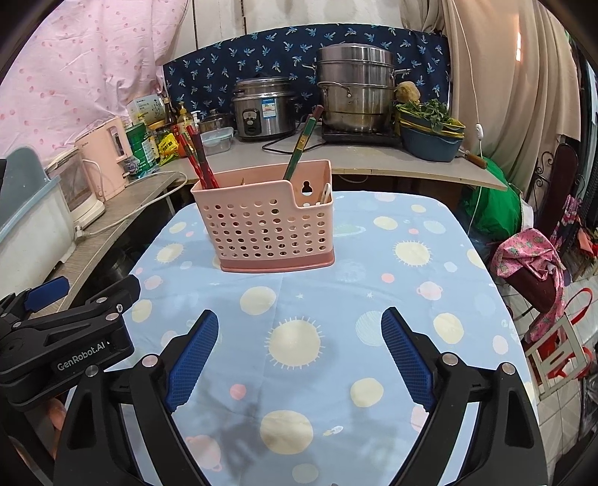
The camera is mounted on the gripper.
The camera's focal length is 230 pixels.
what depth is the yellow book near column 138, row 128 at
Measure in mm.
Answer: Can't see any yellow book.
Camera-to-spot at column 392, row 123 range? Measure in mm.
Answer: 706mm.
